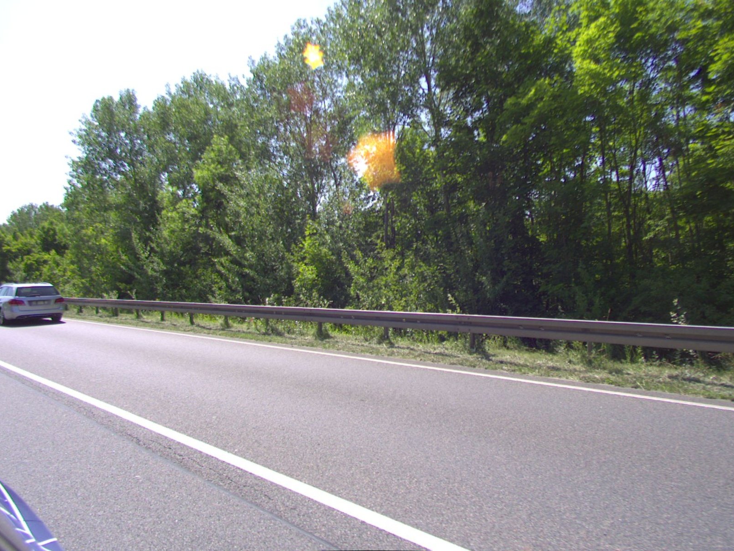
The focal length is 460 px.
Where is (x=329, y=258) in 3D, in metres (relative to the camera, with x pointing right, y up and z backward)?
(-1.25, 0.56, -15.28)

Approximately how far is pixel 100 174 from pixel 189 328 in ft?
64.3

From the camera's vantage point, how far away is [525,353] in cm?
908

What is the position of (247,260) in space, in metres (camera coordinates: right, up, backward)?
(-4.25, 0.53, -16.38)

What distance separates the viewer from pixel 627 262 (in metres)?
12.3

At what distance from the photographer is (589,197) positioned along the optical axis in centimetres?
1019

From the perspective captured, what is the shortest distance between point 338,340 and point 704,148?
8.76 m

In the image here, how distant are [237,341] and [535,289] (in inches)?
300

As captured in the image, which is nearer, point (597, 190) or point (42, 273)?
point (597, 190)

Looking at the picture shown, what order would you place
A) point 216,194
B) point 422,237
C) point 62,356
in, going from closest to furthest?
point 62,356 → point 422,237 → point 216,194

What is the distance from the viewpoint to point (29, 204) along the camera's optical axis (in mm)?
67054

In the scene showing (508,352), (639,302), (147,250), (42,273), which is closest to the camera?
(508,352)

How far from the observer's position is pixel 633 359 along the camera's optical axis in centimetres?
959

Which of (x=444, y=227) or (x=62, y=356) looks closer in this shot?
(x=62, y=356)

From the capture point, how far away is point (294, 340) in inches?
426

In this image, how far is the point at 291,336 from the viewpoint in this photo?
11213 mm

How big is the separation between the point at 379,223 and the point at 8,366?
618 inches

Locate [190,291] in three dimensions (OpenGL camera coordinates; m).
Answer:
(-7.80, -0.68, -20.36)

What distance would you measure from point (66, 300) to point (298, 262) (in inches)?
321

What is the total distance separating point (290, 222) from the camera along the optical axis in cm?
1872

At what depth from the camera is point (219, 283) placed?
18544 mm

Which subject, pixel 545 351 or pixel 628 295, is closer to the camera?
pixel 628 295

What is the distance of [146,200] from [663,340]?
26874 mm
